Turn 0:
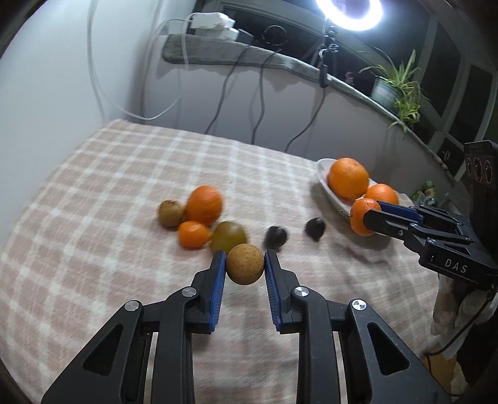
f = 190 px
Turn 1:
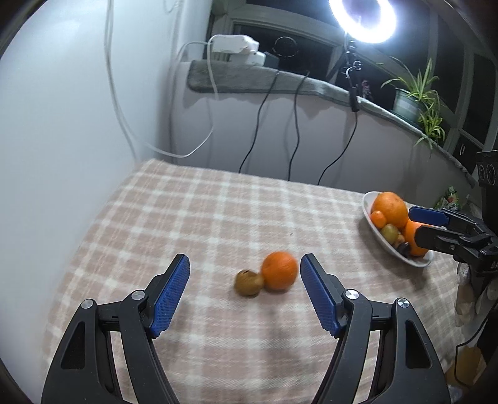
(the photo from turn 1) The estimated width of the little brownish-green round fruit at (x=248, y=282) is 2.8 cm.
